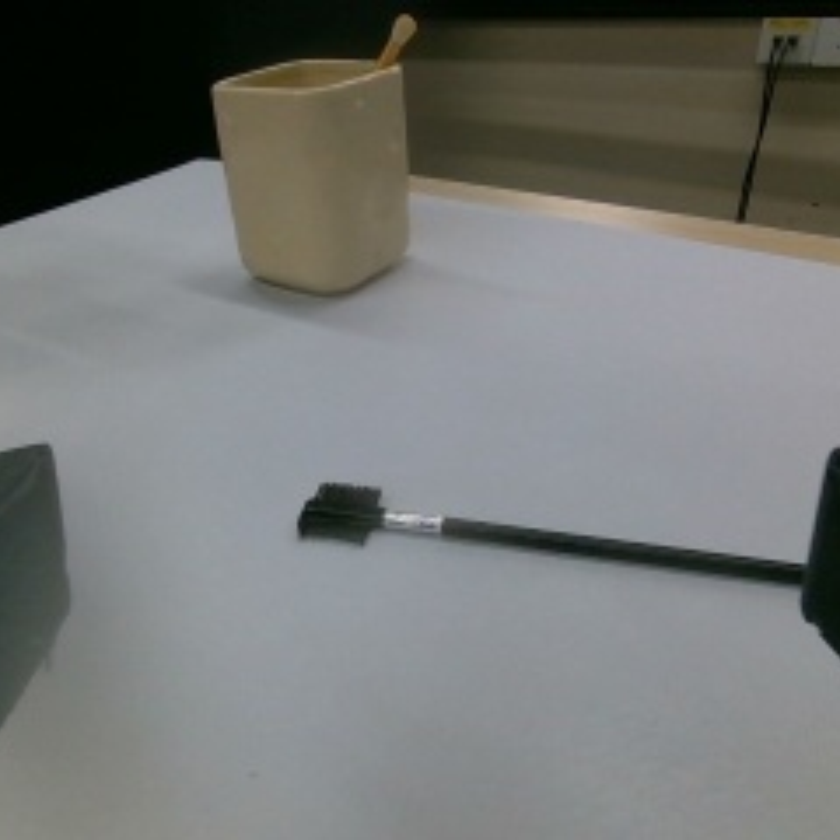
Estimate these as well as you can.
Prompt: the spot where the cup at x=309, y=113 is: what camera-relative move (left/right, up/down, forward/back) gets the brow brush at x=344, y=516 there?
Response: Left by 2 cm, up by 18 cm, forward by 10 cm

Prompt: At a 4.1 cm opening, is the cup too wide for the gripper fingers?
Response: Yep

